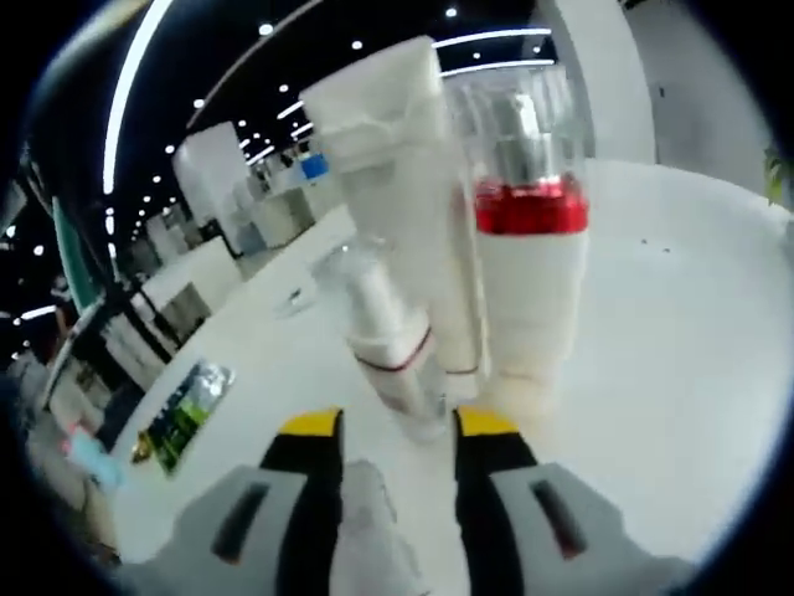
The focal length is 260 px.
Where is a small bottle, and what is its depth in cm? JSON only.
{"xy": [390, 334], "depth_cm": 8.8}
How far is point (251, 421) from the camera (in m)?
0.185
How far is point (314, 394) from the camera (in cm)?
19.6
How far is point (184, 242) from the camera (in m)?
3.704
